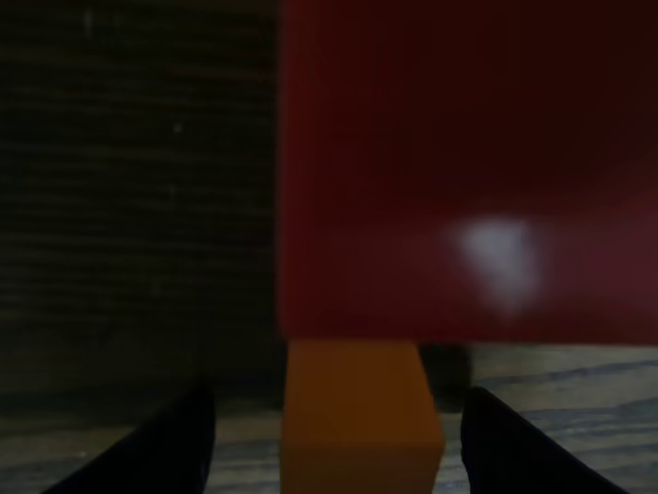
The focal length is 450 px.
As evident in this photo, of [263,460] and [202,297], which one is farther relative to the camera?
[263,460]

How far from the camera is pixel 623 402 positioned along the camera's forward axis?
0.102 metres

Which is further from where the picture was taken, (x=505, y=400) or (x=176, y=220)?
(x=505, y=400)

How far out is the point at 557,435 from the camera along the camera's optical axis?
10.6 cm

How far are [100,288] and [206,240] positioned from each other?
0.075 ft

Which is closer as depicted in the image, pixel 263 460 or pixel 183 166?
pixel 183 166

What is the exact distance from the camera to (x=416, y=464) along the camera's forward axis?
0.221 ft

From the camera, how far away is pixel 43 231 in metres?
0.078

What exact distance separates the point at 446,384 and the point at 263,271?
4.8 centimetres

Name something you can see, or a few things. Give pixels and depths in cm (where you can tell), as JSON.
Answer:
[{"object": "orange cube", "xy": [359, 420], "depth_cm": 6.9}, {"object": "red cube", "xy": [496, 163]}]

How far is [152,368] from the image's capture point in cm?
9.2

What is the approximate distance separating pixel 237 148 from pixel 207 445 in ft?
0.212

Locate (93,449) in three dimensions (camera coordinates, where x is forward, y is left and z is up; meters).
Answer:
(0.102, 0.054, -0.047)

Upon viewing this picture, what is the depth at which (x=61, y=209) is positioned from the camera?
0.076 metres

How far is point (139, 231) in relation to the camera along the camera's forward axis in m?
0.078

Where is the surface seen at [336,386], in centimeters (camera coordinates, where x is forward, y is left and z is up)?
(7.4, -0.1, -2.3)

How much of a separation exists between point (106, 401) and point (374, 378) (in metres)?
0.060

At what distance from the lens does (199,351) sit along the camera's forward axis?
9.1 centimetres
